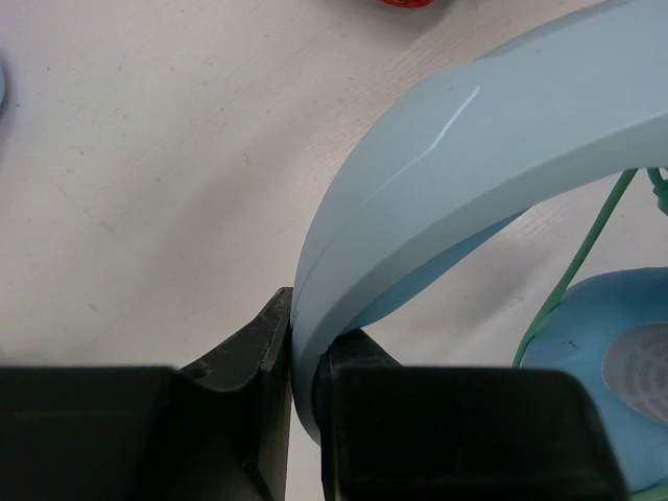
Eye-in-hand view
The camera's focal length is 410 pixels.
Prompt: Which object has the greater depth, point x=595, y=366 or the headband at x=470, y=136?
Response: Point x=595, y=366 is the farther one.

Prompt: Which object has the greater depth, point x=334, y=230 or point x=63, y=253?
Response: Point x=63, y=253 is the farther one.

Prompt: What's the z-distance of point x=361, y=30 from the camera?
Response: Looks like 300mm.

Prompt: Distance between the headband at x=470, y=136 and point x=142, y=269 please
Response: ~301mm

Prompt: please estimate depth for point x=53, y=158
Response: It's roughly 312mm from the lens.

Prompt: What's the camera depth reading for point x=142, y=269?
Response: Maybe 317mm.

Prompt: How much distance separates the camera from point x=152, y=282?
Response: About 317mm from the camera.

